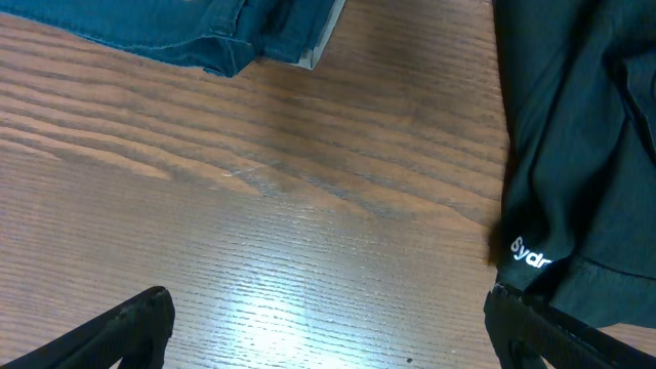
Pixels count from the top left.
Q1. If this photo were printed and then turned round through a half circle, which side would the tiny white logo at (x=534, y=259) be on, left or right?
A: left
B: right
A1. A

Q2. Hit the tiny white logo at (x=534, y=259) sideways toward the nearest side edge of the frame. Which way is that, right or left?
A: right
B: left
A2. A

